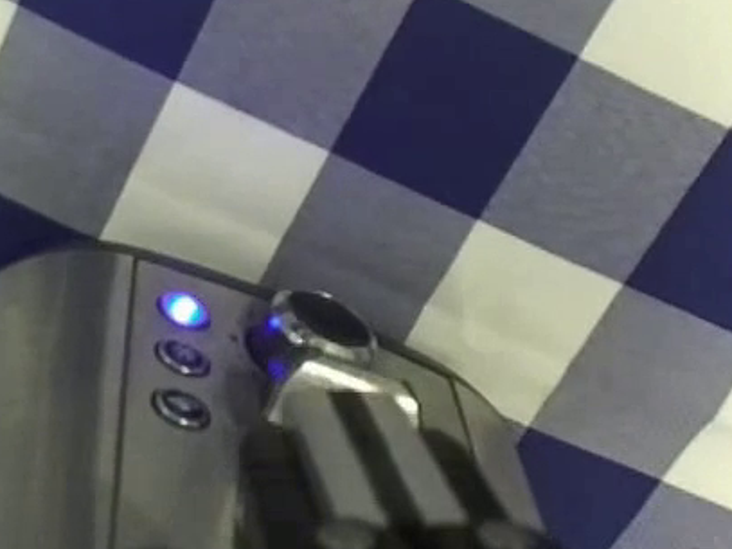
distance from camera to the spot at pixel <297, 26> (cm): 30.8
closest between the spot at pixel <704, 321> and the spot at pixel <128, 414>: spot at pixel <128, 414>
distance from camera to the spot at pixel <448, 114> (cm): 32.1
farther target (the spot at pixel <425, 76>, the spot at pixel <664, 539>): spot at pixel <664, 539>
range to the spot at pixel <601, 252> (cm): 34.0
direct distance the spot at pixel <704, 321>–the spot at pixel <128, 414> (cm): 16.2
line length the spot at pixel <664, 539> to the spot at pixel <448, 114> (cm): 13.5
